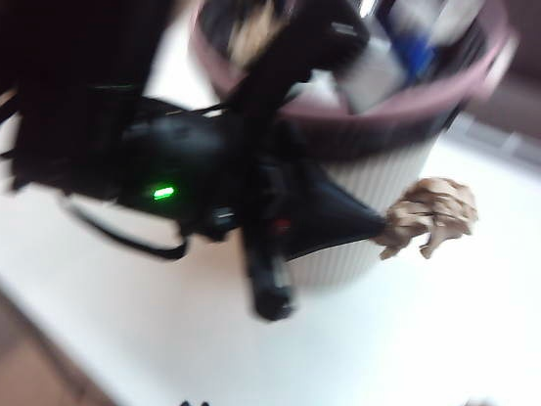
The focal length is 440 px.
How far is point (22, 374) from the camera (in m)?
1.276
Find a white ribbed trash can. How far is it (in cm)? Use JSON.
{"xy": [375, 166], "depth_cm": 34.6}
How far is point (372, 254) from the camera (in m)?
0.487
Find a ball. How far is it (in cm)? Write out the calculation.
Location: (431, 213)
Endpoints: (406, 190), (438, 247)
Span in pixels = √((438 − 406)² + (247 − 190)²) = 65 px
True span ≈ 4.0 cm
Distance from the camera = focal length × true span / span in pixels = 440 × 4.0 / 65 = 27.1 cm
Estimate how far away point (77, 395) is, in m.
1.226
